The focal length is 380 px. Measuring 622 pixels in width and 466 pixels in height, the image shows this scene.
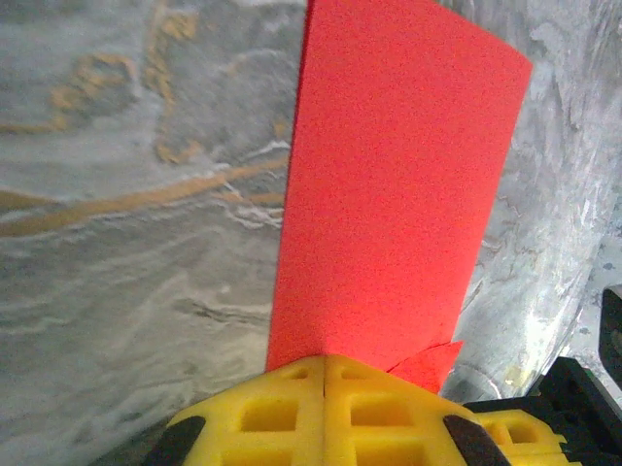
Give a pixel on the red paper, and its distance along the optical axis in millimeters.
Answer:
(389, 194), 93 millimeters

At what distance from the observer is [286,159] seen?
2.61 inches

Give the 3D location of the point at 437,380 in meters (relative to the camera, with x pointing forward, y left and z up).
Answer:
(0.165, -0.053, -0.064)

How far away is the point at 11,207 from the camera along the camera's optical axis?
40 mm

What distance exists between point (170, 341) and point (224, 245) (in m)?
0.017

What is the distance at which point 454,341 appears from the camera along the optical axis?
0.168 meters

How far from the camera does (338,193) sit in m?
0.079

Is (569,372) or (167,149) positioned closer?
(167,149)

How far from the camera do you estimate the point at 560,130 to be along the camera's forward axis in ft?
0.624

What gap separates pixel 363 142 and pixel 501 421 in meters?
0.143

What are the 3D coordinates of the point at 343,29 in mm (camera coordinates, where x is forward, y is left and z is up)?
(67, -5, 36)

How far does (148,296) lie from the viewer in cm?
5.5

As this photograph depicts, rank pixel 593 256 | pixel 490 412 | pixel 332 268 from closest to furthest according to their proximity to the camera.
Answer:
pixel 332 268, pixel 490 412, pixel 593 256

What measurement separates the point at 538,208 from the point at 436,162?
0.440ft

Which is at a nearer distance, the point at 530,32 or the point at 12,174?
the point at 12,174

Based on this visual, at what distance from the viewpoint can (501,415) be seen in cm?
16.1

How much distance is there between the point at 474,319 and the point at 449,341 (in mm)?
28

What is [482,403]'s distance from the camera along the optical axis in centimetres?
16.8
